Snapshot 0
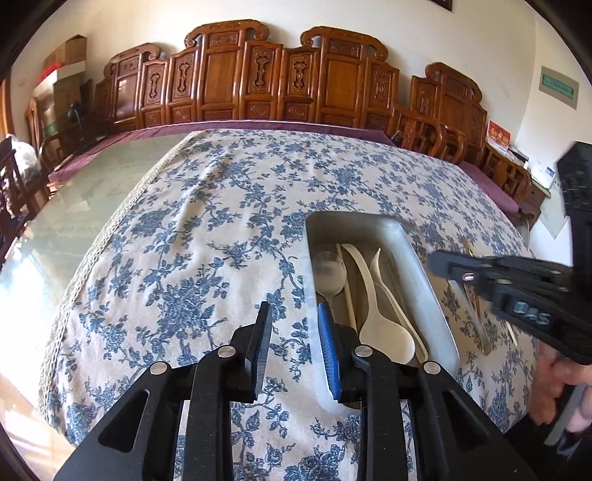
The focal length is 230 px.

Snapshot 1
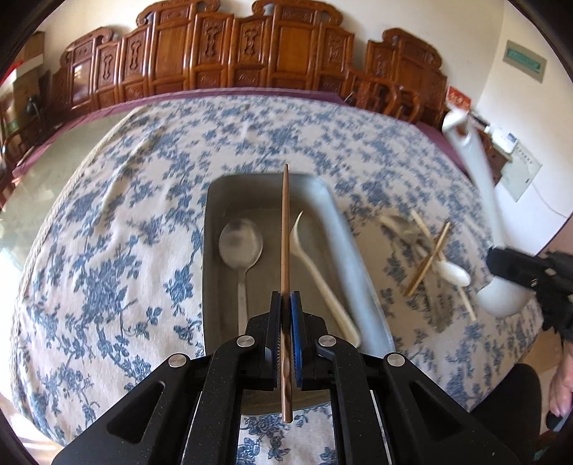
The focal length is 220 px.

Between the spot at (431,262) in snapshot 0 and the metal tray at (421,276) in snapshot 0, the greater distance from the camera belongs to the metal tray at (421,276) in snapshot 0.
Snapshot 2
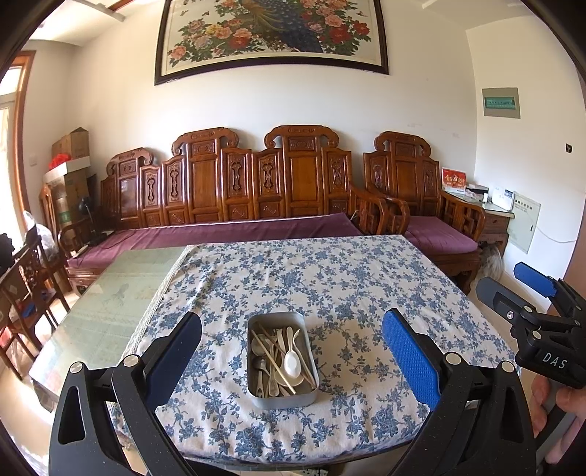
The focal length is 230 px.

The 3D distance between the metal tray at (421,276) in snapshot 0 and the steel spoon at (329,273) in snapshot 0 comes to 101 millimetres.
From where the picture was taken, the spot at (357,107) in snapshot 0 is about 1111 millimetres away.
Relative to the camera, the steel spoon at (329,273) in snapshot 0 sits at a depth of 244 millimetres.
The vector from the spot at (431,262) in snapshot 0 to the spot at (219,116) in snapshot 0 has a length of 1380 millimetres.
